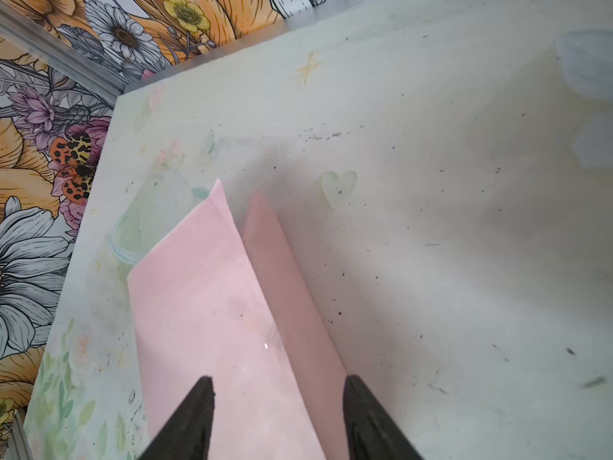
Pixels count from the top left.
distance camera to point [370, 401] (millimeters)	79
depth of point [89, 431] (millimeters)	341
measured depth of point [169, 137] (millimeters)	402
proximity winner point [489, 326] vs point [35, 338]	point [489, 326]
